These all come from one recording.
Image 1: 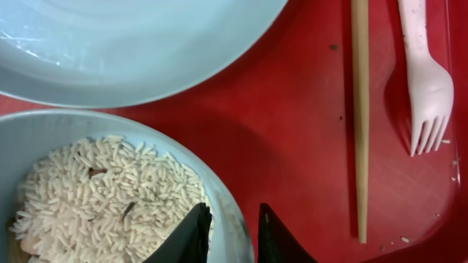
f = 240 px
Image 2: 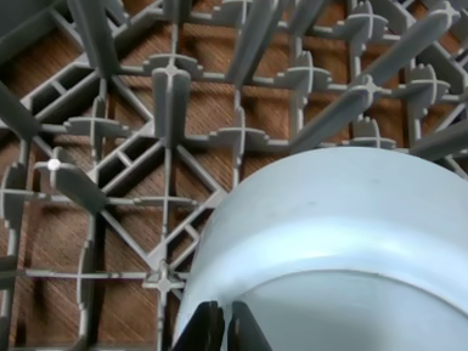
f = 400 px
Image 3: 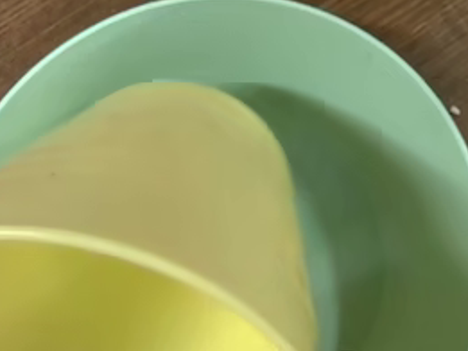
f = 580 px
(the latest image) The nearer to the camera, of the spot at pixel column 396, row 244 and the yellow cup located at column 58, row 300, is the yellow cup located at column 58, row 300.
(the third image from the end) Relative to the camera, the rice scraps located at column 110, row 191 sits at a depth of 109 millimetres.
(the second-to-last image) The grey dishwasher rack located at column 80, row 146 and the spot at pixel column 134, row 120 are 33 millimetres apart.
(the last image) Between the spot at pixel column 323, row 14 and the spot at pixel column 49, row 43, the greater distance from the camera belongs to the spot at pixel column 49, row 43.
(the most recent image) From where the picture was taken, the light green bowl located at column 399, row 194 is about 153 millimetres away.
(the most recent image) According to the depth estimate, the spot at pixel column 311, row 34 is 143 millimetres from the camera.
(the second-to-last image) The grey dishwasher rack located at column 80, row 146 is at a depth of 216 millimetres.
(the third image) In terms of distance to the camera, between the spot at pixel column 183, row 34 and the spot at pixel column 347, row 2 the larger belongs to the spot at pixel column 347, row 2.
